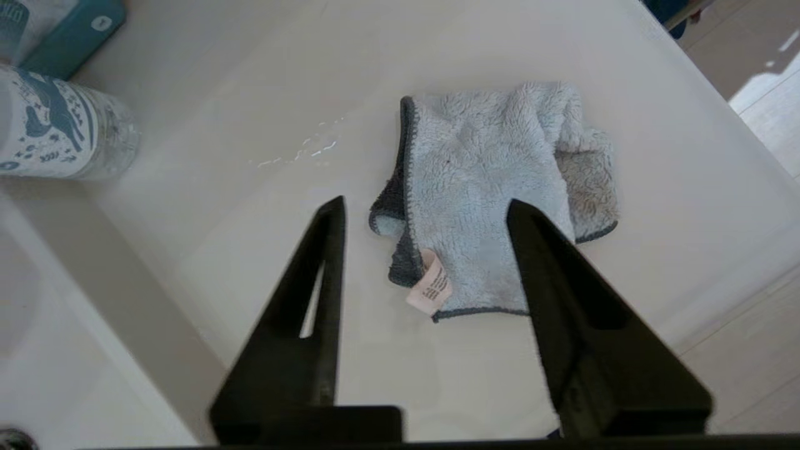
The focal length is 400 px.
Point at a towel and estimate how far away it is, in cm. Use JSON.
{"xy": [493, 200], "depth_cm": 21.6}
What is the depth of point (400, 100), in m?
0.27
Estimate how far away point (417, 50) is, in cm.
27.0
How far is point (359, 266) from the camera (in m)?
0.29
